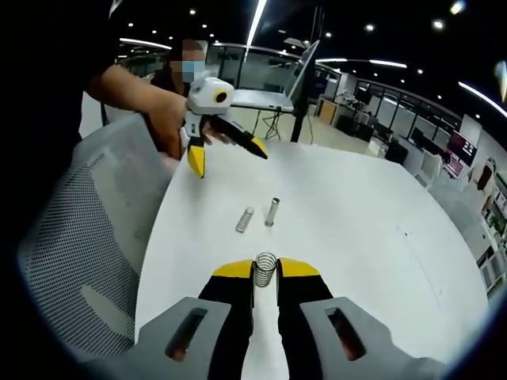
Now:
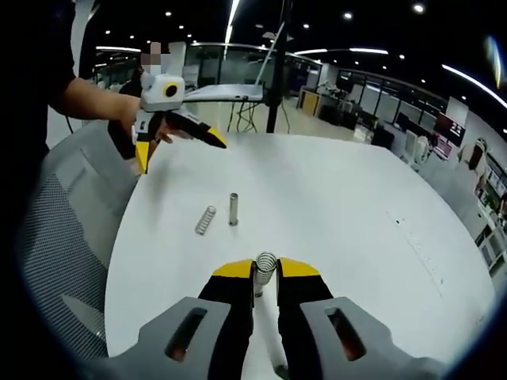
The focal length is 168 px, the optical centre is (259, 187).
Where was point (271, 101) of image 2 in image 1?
[299, 112]
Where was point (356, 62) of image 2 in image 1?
[375, 74]
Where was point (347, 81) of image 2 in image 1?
[365, 93]
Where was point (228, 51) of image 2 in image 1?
[249, 53]
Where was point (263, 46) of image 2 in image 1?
[284, 51]
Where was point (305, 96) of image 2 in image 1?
[323, 105]
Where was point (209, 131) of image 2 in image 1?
[253, 140]
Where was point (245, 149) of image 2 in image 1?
[274, 156]
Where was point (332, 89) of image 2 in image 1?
[350, 99]
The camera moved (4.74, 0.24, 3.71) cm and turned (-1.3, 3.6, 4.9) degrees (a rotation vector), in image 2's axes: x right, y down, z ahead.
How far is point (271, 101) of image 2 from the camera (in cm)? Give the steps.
In image 1: (299, 112)
Lens distortion: too large to triangulate
Depth ≈ 60.2 cm
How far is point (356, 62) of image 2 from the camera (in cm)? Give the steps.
In image 1: (375, 74)
Lens distortion: too large to triangulate
Depth ≈ 397.2 cm
